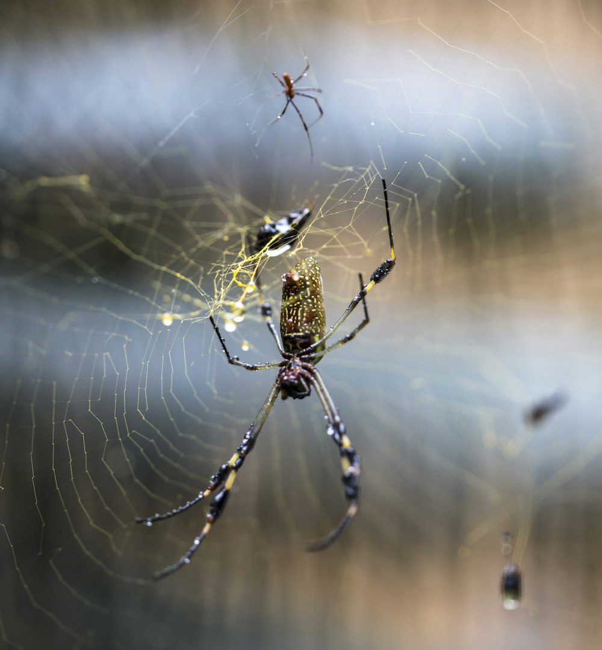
> Measure the large spider at (291, 384) for me, longest side. Report lengths in inches. Reply in plain English.
Best guess, 3.5 inches.
